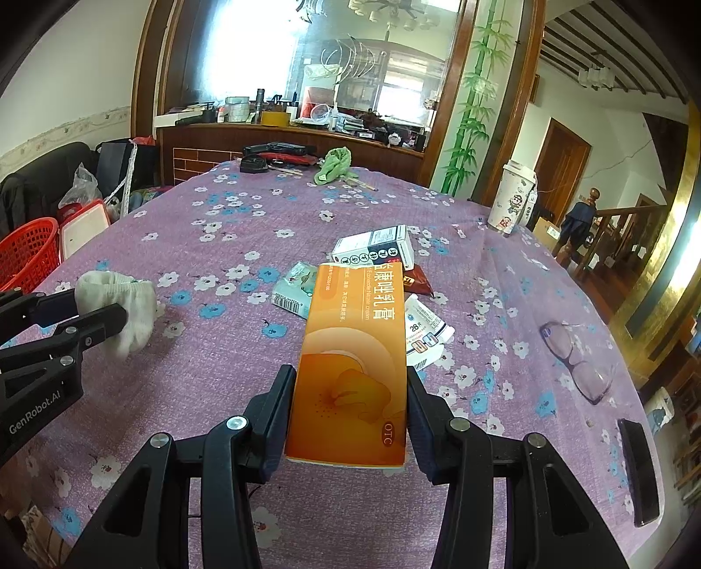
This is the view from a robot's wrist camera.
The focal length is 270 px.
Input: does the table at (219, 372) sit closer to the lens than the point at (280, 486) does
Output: no
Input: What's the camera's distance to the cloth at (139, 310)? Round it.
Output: 13 cm
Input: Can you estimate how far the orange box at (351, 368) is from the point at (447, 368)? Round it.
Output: 14 cm
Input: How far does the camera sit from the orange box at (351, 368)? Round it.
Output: 11 cm
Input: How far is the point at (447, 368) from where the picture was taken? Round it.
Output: 22 cm
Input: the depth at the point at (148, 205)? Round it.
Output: 35 cm
